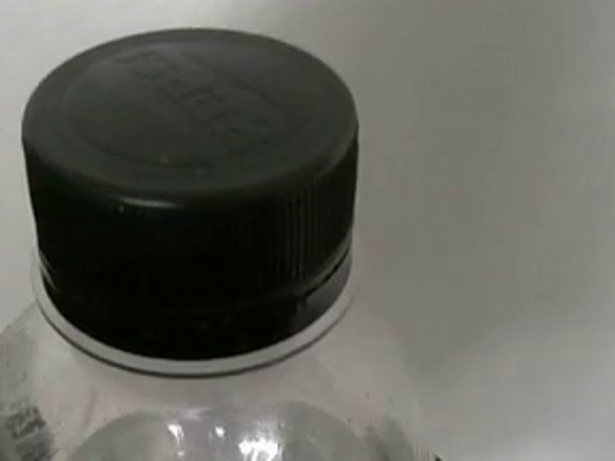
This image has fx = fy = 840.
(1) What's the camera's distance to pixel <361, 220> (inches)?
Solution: 6.9 inches, roughly.
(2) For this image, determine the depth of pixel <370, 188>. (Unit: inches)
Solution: That's 6.7 inches.
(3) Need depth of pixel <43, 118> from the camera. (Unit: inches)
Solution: 3.2 inches or so.
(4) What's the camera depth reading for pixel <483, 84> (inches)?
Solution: Looks like 6.2 inches.
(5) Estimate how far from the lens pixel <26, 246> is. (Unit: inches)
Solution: That's 7.3 inches.
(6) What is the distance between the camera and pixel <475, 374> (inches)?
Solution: Approximately 7.7 inches.
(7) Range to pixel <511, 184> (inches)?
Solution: Pixel <511, 184> sits about 6.6 inches away.
